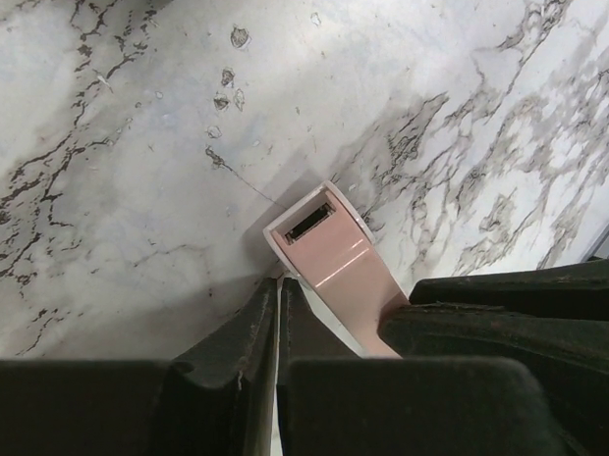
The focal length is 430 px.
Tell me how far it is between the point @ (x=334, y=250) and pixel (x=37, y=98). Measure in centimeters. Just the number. 8.5
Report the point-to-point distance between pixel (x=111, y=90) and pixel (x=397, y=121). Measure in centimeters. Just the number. 10.7
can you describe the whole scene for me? a small pink object with pale edges and a dark slot in its end sits over a white and grey marbled surface. black gripper parts come in from the bottom and the right side of the view.
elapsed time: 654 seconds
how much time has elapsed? 654 seconds have elapsed.
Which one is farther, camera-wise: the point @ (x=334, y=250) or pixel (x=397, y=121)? pixel (x=397, y=121)
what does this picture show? it's a close-up of a pink, block-like thing with a dark slot, near black gripper fingers on a marble-patterned surface.
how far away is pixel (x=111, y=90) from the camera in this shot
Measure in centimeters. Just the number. 10.7
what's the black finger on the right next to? the pink slotted object
